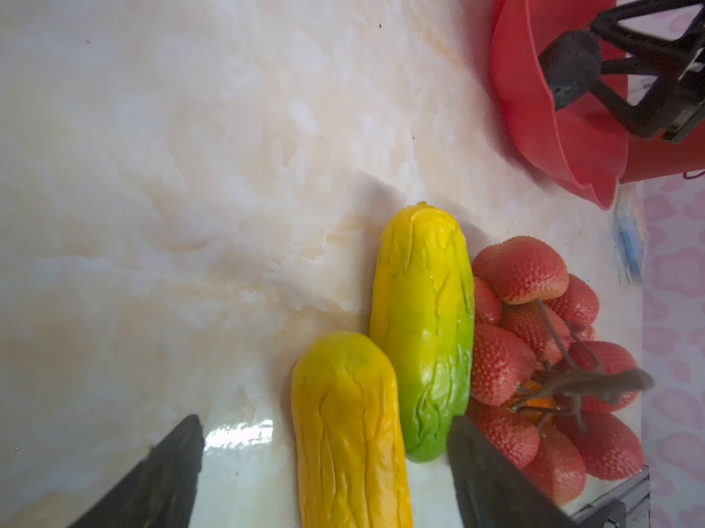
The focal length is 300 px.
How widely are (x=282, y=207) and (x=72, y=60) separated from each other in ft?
0.281

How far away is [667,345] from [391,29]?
78.9cm

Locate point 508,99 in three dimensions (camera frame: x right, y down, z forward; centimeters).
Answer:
(12.4, -12.4, 25.2)

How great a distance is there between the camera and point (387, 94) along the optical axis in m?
0.186

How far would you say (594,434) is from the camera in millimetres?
185

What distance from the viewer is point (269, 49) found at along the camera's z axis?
135mm

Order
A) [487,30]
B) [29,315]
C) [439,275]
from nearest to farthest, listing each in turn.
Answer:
[29,315], [439,275], [487,30]

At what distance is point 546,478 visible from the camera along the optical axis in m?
0.171

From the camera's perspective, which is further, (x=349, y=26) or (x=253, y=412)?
(x=349, y=26)

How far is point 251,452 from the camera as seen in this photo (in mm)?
125

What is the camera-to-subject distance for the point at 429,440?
0.143 m

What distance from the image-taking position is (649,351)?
25.72 inches

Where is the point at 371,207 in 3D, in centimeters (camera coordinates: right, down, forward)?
(1.0, -3.1, 17.5)

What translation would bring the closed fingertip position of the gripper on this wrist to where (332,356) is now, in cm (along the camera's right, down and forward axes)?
(0.2, -1.7, 2.0)

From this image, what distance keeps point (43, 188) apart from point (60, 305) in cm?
3.5

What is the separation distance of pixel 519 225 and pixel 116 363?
318 mm

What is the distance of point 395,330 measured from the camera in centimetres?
14.0

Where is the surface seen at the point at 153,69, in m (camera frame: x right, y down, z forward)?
(-0.075, -0.069, 0.104)

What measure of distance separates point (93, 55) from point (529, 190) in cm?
34.3

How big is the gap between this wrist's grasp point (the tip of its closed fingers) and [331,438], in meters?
0.023

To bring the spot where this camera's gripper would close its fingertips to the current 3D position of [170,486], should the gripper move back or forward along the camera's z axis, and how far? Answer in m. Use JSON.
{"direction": "back", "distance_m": 0.022}

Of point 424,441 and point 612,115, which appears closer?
point 424,441

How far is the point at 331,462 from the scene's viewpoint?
11.4 cm

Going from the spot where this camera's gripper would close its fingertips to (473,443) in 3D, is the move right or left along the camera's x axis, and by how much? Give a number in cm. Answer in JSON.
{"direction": "right", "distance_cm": 4.2}

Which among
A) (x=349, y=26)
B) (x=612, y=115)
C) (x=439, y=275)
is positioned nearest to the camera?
(x=439, y=275)

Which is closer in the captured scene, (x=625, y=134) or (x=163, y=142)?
(x=163, y=142)

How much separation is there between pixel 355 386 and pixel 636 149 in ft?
2.036
